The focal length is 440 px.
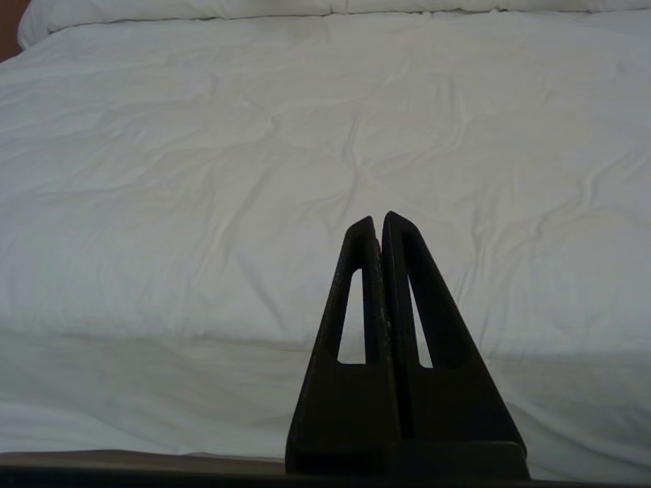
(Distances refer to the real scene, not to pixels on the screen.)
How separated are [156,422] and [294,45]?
0.788 m

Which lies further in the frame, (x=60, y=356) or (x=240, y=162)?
(x=240, y=162)

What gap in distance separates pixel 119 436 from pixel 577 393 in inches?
21.49

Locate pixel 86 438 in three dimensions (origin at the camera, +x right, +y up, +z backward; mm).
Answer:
(-313, -255, -575)

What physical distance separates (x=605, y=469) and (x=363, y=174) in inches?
17.34

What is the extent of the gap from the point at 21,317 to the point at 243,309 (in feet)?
0.807

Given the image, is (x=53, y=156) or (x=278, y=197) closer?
(x=278, y=197)

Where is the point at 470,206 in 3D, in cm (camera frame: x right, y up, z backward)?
(17.4, 4.5, -52.3)

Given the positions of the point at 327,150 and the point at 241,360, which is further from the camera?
the point at 327,150

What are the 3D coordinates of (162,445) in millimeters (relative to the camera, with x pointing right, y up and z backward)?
(-211, -262, -567)

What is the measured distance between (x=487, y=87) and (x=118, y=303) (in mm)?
682

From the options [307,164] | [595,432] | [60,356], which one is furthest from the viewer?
[307,164]

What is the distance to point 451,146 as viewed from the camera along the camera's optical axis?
0.628 meters

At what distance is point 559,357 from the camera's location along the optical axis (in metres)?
0.407

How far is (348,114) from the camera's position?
714 millimetres

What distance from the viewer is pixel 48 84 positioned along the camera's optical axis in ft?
2.754

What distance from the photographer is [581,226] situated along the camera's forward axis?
1.598ft

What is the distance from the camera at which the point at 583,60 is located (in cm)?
83.7

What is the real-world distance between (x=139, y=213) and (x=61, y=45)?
72.2 cm

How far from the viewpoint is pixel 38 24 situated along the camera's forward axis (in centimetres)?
111.2

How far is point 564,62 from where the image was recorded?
2.748 ft

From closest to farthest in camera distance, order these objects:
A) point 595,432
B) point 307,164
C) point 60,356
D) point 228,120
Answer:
point 595,432
point 60,356
point 307,164
point 228,120

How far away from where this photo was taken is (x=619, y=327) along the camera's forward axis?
404 millimetres
